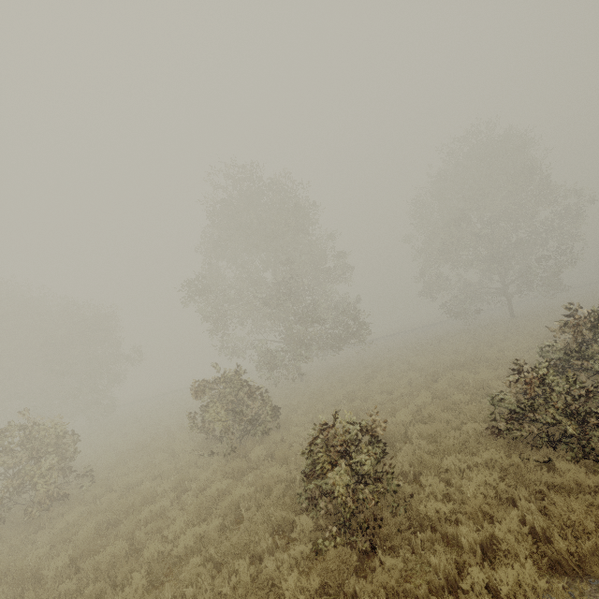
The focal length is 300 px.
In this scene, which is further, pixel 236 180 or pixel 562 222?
pixel 562 222

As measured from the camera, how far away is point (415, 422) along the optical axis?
1005 centimetres

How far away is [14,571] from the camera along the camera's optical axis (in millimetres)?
7242

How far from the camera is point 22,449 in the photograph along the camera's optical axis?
1027 centimetres

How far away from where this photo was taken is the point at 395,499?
614 cm

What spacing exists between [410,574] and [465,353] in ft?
53.3

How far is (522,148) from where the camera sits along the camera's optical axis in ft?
82.2

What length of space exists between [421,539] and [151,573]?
5340 mm

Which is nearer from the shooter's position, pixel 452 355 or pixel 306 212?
pixel 452 355

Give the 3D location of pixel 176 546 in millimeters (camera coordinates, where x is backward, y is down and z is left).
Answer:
(-6805, 5603, 2796)

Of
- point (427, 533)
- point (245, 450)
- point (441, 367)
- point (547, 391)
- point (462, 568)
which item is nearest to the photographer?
point (462, 568)

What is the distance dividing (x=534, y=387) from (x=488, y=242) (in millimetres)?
25569

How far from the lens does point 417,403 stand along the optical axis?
11.5m

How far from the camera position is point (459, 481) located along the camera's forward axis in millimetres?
6336

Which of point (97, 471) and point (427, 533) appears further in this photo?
point (97, 471)

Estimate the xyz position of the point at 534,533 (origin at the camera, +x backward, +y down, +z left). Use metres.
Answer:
(-4.90, 3.83, -3.85)

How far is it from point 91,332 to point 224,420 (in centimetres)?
2318

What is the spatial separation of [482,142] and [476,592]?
3312 centimetres

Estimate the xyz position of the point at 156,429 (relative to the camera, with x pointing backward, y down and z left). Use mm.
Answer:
(-19859, 8595, 9464)

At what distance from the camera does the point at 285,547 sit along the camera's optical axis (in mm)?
6133

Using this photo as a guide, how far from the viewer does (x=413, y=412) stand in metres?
11.0

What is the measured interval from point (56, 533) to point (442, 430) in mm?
11602

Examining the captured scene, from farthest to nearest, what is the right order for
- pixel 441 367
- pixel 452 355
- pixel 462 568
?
1. pixel 452 355
2. pixel 441 367
3. pixel 462 568
